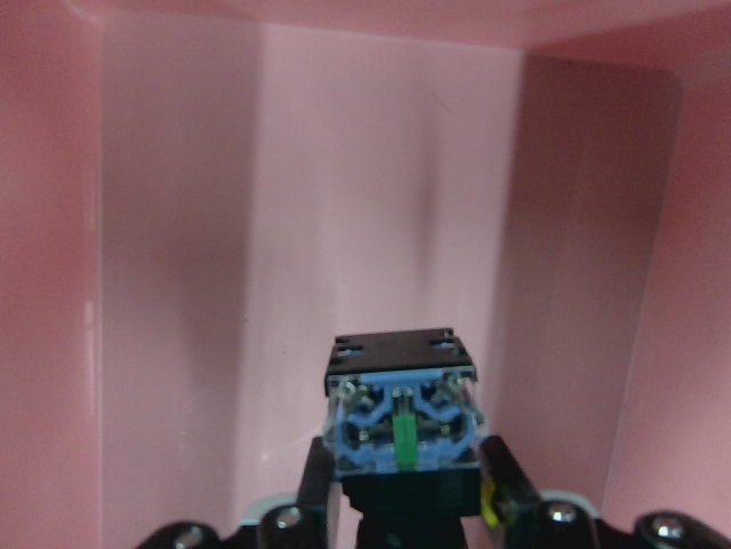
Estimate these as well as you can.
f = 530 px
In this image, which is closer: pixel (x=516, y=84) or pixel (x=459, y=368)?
Pixel (x=459, y=368).
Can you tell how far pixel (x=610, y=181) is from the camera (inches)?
8.3 inches.
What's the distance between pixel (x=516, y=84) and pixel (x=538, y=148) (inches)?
1.0 inches.
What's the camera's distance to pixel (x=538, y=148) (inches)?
8.2 inches.
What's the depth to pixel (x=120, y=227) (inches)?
8.3 inches.
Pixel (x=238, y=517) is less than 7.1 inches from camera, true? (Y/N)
N.
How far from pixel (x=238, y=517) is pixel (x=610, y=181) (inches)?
8.3 inches.
